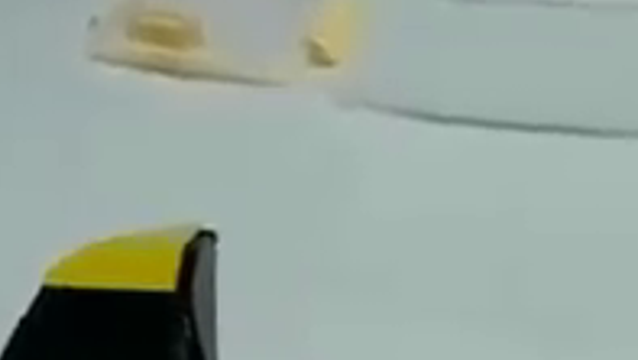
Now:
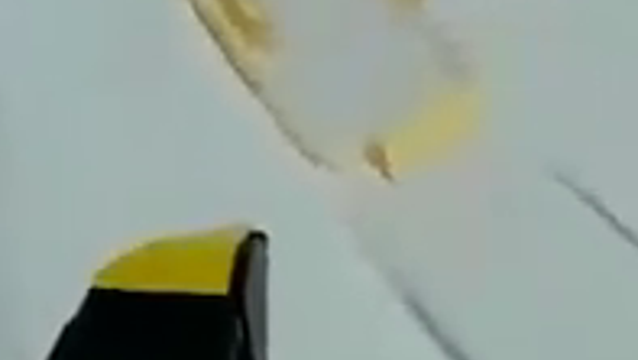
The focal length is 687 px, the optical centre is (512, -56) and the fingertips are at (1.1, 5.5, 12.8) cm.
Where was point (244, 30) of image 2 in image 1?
[174, 43]
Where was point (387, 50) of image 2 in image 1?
[276, 2]
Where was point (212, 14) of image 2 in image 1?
[144, 55]
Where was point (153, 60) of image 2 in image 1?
[126, 103]
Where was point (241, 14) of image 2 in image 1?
[167, 33]
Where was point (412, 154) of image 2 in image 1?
[336, 38]
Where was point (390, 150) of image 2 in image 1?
[323, 42]
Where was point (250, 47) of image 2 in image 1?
[185, 50]
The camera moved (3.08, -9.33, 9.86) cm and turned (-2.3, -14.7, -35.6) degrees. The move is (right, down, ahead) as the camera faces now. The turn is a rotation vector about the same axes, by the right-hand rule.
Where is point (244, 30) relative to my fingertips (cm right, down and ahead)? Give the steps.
Match in image 1: (174, 43)
Lens distortion: too large to triangulate
Depth ≈ 29.6 cm
Right of the camera ≈ -12.3 cm
Down from the camera ≈ 3.9 cm
From the fingertips = (right, down, depth) - fingertips = (-12.3, 3.9, 29.6) - (1.1, 5.5, 12.8) = (-13.4, -1.6, 16.8) cm
Would the fingertips close on that exact spot? no
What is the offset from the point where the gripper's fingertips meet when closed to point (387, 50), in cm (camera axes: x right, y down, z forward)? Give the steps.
Match in image 1: (276, 2)
Lens distortion: small
With the camera's turn undone = (276, 2) rotated by (2.3, 14.7, 35.6) degrees = (468, -115)
Disparity in y = -115 - 50 = -165 px
Pixels from centre = -115 - (-56) = -59 px
Depth = (focal length × move down - pixels from centre × move ahead) / disparity = (687 × (-9.33) - (-59) × 9.86) / (-165) = (-6409.71 - (-581.74)) / (-165) = -5827.97 / (-165) = 35.3 cm
Right of the camera ≈ -6.6 cm
Down from the camera ≈ 5.5 cm
From the fingertips = (right, down, depth) - fingertips = (-6.6, 5.5, 35.3) - (1.1, 5.5, 12.8) = (-7.7, 0.0, 22.5) cm
Would the fingertips close on that exact spot? no
